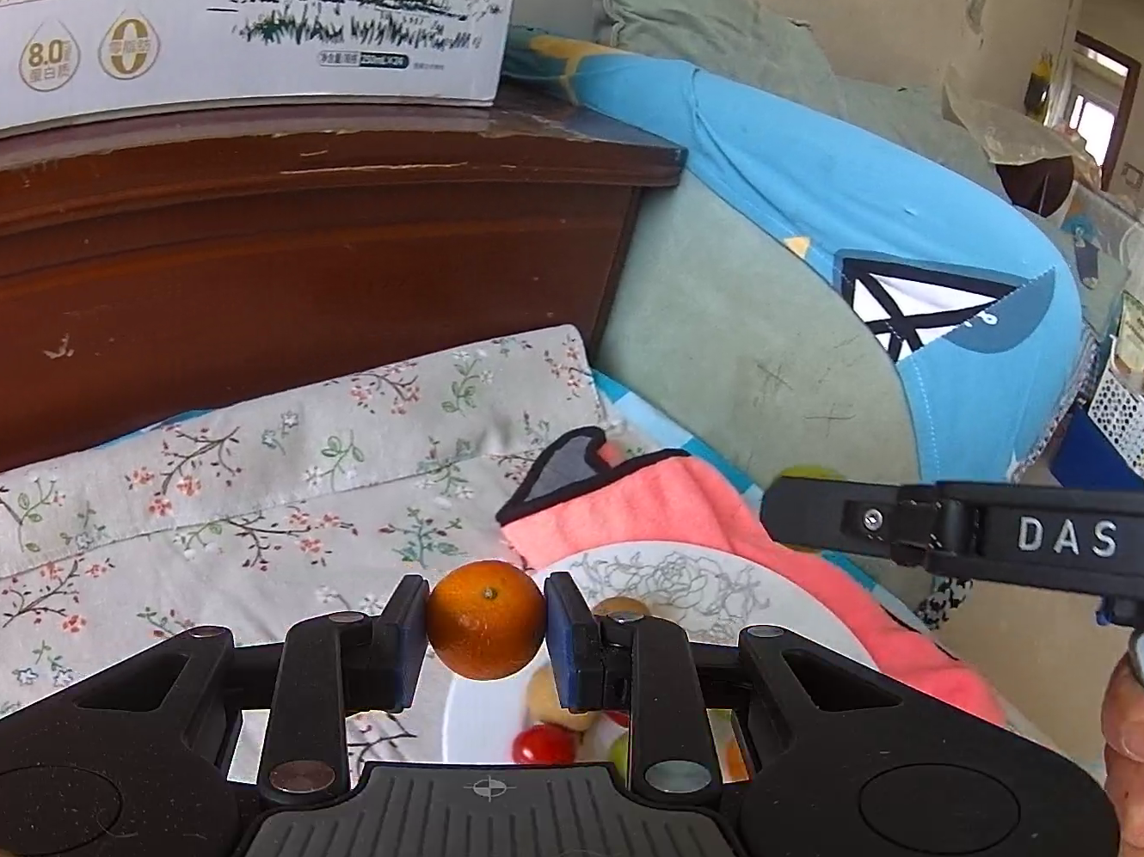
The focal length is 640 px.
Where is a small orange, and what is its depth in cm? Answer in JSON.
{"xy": [483, 619], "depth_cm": 12.8}
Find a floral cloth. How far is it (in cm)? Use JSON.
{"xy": [255, 517], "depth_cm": 31.0}
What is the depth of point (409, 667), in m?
0.108
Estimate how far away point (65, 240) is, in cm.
23.2
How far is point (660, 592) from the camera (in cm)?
28.6
